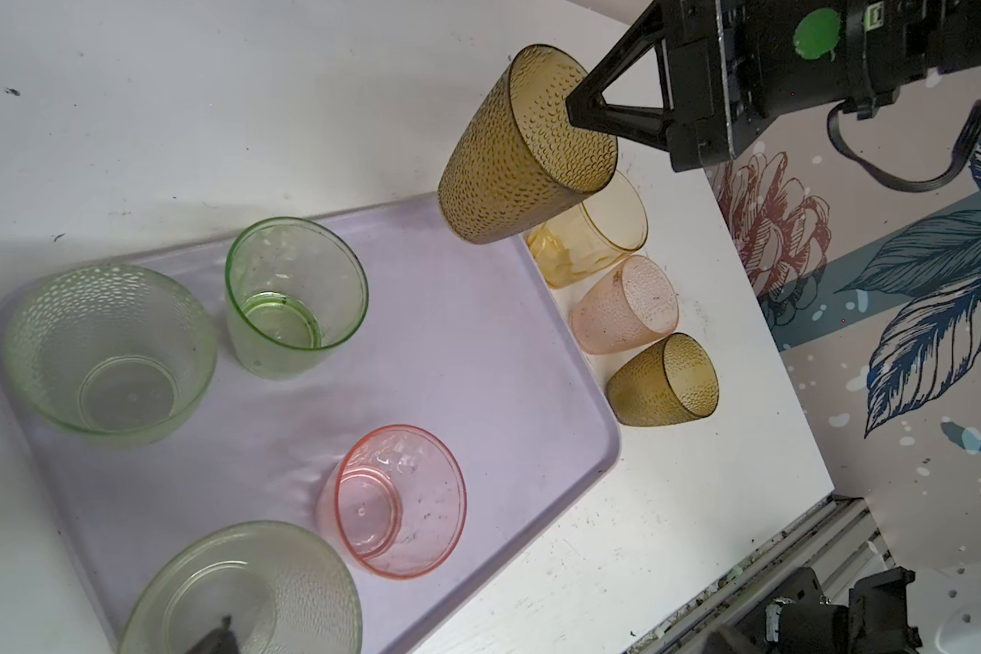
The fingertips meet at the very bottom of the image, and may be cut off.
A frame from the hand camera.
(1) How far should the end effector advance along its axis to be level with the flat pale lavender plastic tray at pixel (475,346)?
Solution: 308 mm
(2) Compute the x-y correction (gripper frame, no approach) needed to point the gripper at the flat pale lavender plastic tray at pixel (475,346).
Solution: 10 mm right and 71 mm down
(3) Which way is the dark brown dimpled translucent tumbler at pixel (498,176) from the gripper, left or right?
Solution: Right
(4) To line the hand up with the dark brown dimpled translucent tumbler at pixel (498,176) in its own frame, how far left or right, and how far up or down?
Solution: 19 mm right and 63 mm up
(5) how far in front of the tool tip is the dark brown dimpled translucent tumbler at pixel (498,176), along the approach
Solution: 213 mm
